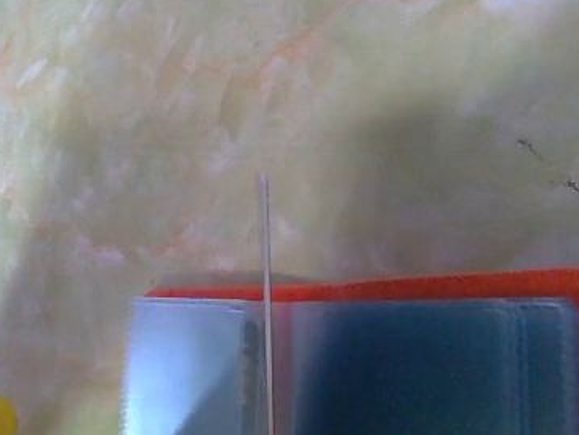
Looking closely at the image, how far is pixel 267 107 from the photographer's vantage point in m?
0.176

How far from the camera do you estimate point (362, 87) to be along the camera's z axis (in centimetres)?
15.4

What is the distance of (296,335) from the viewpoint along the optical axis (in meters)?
0.130

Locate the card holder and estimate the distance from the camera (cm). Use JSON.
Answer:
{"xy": [387, 389], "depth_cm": 11.0}

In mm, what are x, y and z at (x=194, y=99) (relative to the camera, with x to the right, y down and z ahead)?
(-31, -37, 200)

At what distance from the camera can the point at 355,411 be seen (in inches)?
4.51

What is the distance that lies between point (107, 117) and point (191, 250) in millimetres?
78

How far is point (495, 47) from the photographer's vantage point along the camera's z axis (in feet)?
0.432

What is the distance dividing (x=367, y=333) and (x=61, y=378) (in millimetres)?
157

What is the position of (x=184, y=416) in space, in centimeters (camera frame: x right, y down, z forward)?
(-2.6, 5.0, 15.2)

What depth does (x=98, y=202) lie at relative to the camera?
231 millimetres

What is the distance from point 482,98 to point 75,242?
16.6 centimetres

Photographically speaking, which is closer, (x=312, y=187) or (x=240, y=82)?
(x=312, y=187)

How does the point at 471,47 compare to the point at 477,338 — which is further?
the point at 471,47

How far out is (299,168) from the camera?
0.163 m

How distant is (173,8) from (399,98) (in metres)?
0.106

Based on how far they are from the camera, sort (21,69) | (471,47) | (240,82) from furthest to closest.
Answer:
(21,69) → (240,82) → (471,47)

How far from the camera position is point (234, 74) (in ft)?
0.617
